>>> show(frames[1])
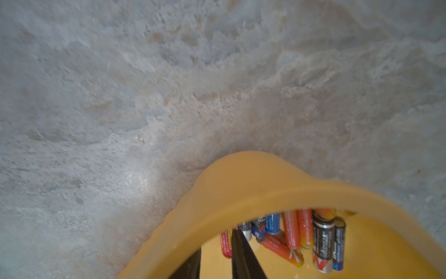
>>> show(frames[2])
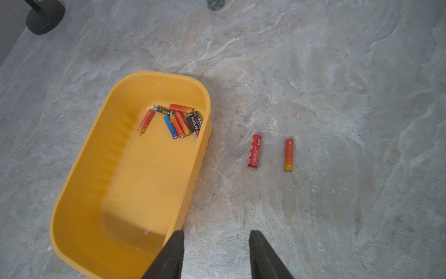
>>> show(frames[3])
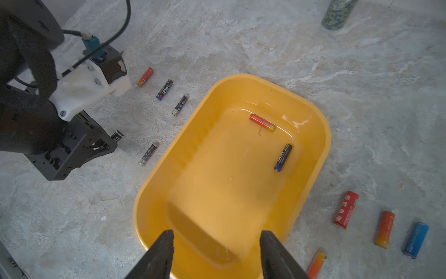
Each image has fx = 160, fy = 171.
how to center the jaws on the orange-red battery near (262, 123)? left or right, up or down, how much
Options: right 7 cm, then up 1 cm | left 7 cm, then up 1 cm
right 7 cm, then up 1 cm
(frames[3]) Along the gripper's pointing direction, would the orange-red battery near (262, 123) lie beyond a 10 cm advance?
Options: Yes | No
Yes
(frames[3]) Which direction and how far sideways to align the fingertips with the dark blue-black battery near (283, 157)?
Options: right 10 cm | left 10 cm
right 10 cm
